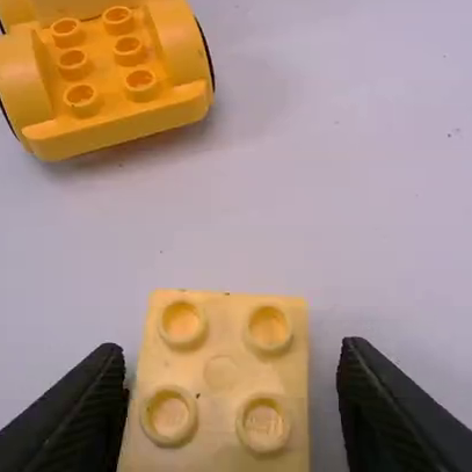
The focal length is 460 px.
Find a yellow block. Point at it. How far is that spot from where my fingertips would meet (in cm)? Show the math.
Where the fingertips would meet: pixel (234, 367), depth: about 9.5 cm
Yellow block: pixel (122, 75), depth: about 12.8 cm
Forward = object depth - fingertip depth = 12.8 - 9.5 = 3.3 cm
Right of the fingertips: about -3.1 cm
Down from the fingertips: about -7.0 cm
Total distance = sqrt(forward^2 + right^2 + down^2) = sqrt(3.3^2 + (-3.1)^2 + (-7.0)^2) = 8.3 cm
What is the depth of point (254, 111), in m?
0.15
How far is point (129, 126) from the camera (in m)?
0.12
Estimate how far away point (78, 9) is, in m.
0.14
